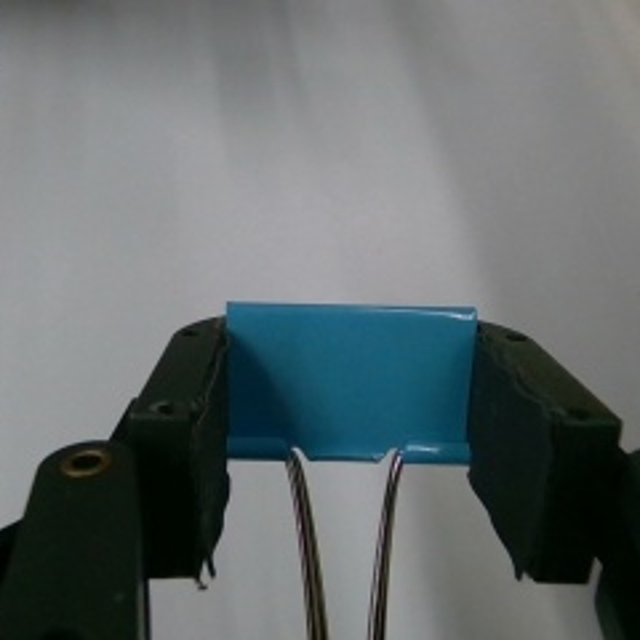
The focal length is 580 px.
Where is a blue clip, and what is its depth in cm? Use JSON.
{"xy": [348, 374], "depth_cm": 8.5}
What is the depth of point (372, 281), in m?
0.220
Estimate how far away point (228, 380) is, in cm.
8.6
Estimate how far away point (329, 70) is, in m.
0.274
